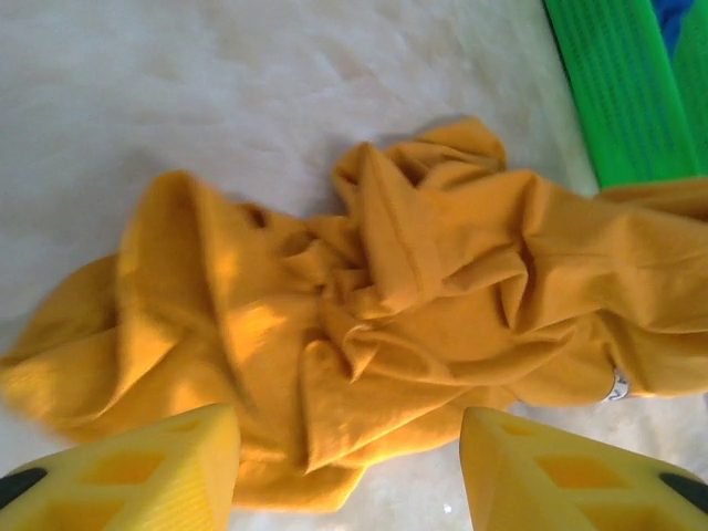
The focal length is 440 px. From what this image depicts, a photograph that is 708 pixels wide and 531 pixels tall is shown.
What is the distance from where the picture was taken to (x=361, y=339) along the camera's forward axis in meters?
0.230

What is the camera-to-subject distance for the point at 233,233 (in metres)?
0.210

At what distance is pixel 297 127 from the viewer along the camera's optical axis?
273mm

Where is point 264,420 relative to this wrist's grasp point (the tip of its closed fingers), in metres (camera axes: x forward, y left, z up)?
(0.112, 0.039, -0.037)

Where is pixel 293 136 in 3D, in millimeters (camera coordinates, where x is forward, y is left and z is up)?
(270, 33, 82)

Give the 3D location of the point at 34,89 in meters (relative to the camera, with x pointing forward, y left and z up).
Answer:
(0.196, 0.142, 0.082)

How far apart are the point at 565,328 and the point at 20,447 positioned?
0.300 m

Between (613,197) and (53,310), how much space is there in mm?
330

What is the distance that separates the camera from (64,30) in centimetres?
20.8

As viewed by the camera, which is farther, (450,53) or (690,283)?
(450,53)

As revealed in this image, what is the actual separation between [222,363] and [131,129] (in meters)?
0.125

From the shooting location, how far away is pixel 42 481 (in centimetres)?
6.2

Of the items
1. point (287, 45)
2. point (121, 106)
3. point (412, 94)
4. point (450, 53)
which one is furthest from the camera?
point (450, 53)

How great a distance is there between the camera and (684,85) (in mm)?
576

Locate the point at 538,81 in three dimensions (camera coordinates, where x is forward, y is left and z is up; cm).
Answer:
(45.9, -20.4, 20.0)

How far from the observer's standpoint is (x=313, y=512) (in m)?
0.230

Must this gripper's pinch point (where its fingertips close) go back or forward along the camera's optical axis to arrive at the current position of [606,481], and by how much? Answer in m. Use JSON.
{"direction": "back", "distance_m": 0.027}

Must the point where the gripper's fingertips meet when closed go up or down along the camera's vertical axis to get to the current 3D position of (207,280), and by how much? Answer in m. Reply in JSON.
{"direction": "up", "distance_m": 0.029}

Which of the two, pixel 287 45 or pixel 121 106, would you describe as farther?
pixel 287 45

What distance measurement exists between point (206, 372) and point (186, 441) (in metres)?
0.129

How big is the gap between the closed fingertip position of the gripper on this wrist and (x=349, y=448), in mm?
130

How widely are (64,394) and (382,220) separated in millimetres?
164

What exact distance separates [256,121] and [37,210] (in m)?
0.124

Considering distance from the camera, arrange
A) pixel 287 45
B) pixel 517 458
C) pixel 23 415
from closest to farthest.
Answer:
pixel 517 458, pixel 23 415, pixel 287 45

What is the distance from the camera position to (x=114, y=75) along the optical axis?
217 mm

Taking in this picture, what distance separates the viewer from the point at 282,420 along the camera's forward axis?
208mm

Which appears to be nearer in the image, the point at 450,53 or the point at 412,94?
the point at 412,94
